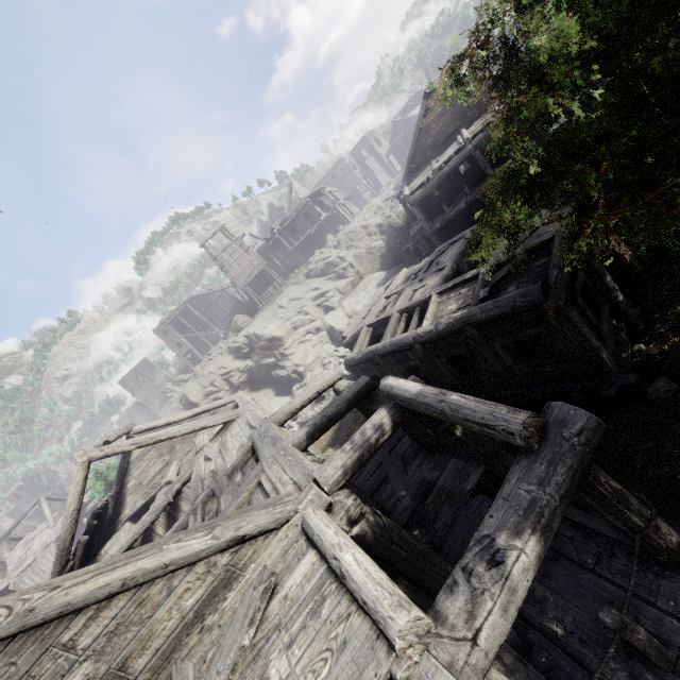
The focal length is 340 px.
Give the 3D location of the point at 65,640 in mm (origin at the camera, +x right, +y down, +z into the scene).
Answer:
(-3099, 3386, 3836)

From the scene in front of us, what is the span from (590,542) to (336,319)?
22.0 meters

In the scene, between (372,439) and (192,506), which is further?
(192,506)

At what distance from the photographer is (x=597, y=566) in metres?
4.60

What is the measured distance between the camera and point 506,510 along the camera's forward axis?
3479 mm

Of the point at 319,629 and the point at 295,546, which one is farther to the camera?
the point at 295,546

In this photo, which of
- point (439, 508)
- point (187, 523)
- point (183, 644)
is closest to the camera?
point (183, 644)

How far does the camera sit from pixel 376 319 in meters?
15.5

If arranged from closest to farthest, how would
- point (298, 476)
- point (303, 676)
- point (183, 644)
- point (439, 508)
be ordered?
point (303, 676)
point (183, 644)
point (298, 476)
point (439, 508)

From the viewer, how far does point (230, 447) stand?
10484 millimetres

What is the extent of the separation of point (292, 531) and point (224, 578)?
1.02 m

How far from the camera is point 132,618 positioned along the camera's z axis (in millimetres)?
4078

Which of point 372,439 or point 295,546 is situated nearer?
point 295,546

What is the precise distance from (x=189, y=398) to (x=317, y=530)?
2551 centimetres

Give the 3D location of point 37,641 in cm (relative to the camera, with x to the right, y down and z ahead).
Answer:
(-333, 332, 375)

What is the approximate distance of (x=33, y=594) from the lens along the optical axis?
150 inches

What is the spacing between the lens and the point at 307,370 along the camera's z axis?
2472cm

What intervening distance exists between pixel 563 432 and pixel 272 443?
18.9 feet

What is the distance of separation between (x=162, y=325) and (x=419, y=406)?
176 feet

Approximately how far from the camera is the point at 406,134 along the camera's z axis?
6372cm

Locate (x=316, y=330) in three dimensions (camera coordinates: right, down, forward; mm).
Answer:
(-1851, -699, 26328)

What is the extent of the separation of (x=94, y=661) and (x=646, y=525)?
6.50 metres

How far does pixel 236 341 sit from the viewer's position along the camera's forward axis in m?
27.1
